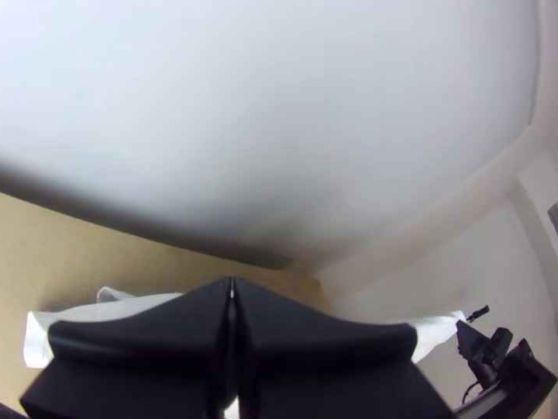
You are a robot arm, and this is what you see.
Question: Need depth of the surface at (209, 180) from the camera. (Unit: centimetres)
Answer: About 54.8 centimetres.

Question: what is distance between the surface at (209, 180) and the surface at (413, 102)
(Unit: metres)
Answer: 0.493 metres or so.

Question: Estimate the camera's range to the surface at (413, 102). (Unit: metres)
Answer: I'd say 0.520 metres.

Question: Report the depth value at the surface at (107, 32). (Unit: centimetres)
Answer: That's 24.3 centimetres.

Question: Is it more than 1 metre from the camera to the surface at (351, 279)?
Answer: yep

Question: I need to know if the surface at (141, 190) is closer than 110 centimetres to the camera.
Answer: yep

